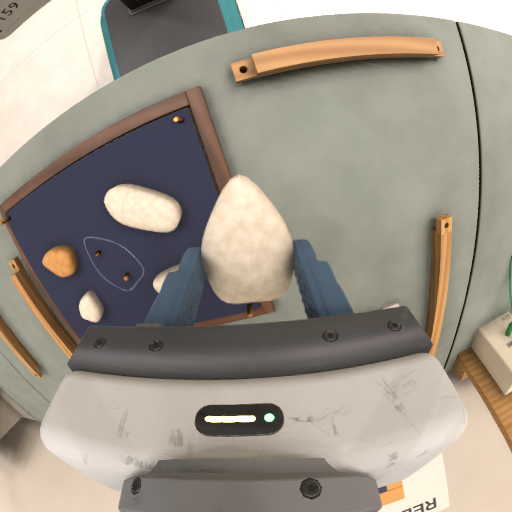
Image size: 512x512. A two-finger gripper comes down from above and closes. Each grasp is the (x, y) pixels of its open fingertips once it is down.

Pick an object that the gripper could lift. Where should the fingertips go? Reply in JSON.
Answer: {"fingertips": [[76, 297], [110, 311]]}

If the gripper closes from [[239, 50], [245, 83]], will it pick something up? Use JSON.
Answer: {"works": false, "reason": "off_balance"}

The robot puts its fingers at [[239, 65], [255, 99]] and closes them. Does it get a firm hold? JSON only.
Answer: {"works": false, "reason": "finger_hits_object"}

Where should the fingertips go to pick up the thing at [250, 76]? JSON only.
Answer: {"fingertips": [[335, 32], [348, 72]]}

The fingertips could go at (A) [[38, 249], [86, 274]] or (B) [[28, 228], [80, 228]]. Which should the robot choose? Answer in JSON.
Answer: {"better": "A", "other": "misses"}

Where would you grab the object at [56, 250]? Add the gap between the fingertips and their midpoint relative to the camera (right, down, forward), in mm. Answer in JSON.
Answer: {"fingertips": [[54, 238], [67, 279]], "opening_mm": 56, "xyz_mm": [-232, 4, 250]}

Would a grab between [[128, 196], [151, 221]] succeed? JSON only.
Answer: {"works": false, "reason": "too_narrow"}

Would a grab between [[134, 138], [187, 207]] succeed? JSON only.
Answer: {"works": false, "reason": "slips"}

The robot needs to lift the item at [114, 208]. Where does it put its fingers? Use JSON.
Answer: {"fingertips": [[139, 234], [148, 176]]}

